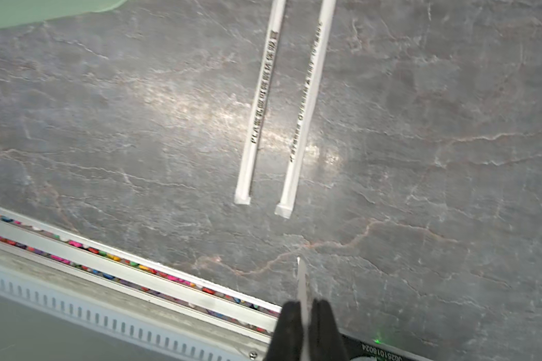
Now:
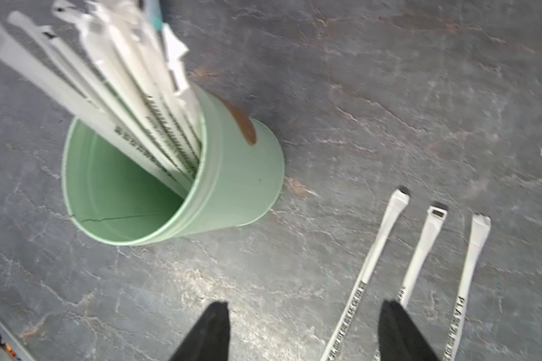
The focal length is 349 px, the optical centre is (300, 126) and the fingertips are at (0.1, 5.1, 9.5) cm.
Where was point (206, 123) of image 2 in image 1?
out of view
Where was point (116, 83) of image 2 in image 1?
out of view
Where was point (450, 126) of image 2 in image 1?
out of view
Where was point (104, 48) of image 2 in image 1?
out of view
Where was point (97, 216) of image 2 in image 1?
out of view
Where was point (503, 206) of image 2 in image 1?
out of view
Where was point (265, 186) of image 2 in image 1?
out of view
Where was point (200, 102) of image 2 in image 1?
out of view
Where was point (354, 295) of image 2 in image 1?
[267, 49]
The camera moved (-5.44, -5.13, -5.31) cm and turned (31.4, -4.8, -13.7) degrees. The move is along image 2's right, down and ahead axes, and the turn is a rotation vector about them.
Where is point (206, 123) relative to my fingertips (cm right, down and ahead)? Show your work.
Same point in image 1: out of view, so can't triangulate
Estimated depth ≈ 20.9 cm
Right of the camera = (x - centre x) * depth / focal length = (206 - 300) * 20.9 / 349 = -5.6 cm
Down from the camera = (y - centre y) * depth / focal length = (123 - 126) * 20.9 / 349 = -0.2 cm
Offset = (right, down, depth) - fingertips = (-5.6, -0.2, 20.9) - (0.1, 5.1, 9.5) = (-5.7, -5.3, 11.4) cm
Would the fingertips close on that exact spot? no
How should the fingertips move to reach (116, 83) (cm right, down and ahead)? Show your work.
Same point in image 1: out of view, so can't triangulate
Estimated depth ≈ 19.2 cm
Right of the camera ≈ -10.1 cm
Down from the camera ≈ -2.2 cm
Offset = (right, down, depth) - fingertips = (-10.1, -2.2, 19.2) - (0.1, 5.1, 9.5) = (-10.2, -7.3, 9.7) cm
Would the fingertips close on that exact spot? no
